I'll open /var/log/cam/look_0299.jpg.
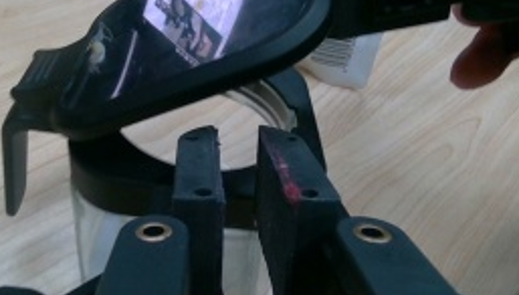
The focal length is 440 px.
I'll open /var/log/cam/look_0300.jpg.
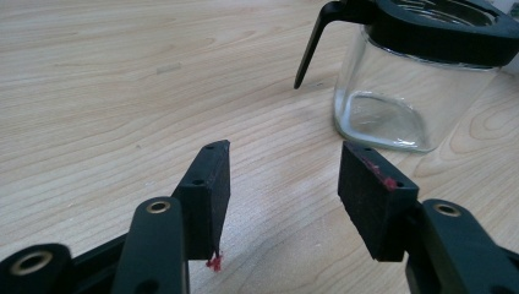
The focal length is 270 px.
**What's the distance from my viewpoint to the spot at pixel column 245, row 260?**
12cm

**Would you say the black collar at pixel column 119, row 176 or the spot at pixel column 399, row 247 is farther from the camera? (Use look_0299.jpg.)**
the black collar at pixel column 119, row 176

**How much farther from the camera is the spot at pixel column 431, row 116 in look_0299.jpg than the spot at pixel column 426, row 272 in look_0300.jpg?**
26cm

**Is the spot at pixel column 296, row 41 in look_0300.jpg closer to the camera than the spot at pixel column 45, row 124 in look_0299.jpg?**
nope

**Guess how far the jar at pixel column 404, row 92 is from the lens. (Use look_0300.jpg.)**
15cm

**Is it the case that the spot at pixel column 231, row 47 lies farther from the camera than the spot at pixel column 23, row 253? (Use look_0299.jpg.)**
nope

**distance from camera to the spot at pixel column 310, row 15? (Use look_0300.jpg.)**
35cm

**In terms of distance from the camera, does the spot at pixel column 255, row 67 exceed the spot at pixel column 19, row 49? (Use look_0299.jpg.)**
nope

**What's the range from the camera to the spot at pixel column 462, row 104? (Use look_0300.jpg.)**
15cm

